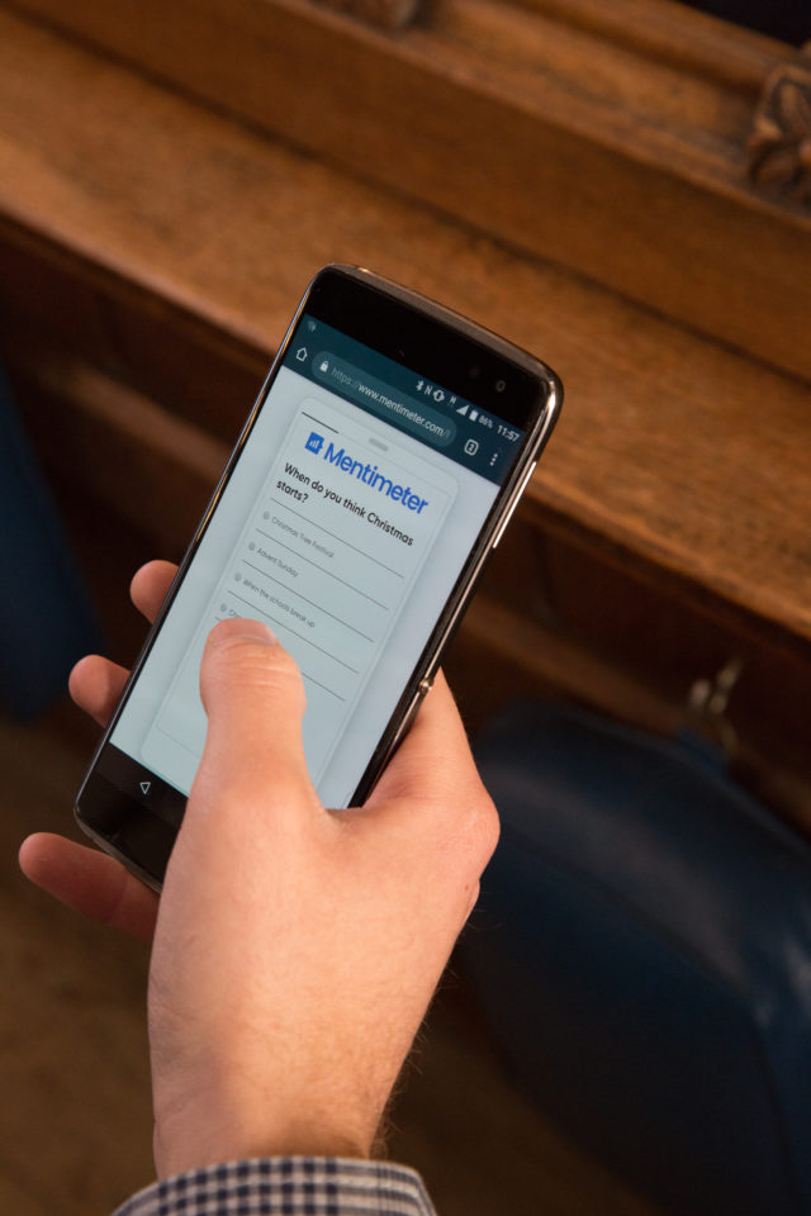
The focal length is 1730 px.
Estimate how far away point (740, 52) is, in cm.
44.3
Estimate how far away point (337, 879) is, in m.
0.353
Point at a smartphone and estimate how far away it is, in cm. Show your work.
Position in the image: (335, 544)
Endpoints: (132, 868), (466, 321)
Size in the image = sqrt((466 - 132)**2 + (868 - 321)**2) = 641 px
True size ~ 14.8 cm
Depth = focal length * true size / size in the image = 1730 * 14.8 / 641 = 39.9 cm
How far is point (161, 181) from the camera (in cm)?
49.7
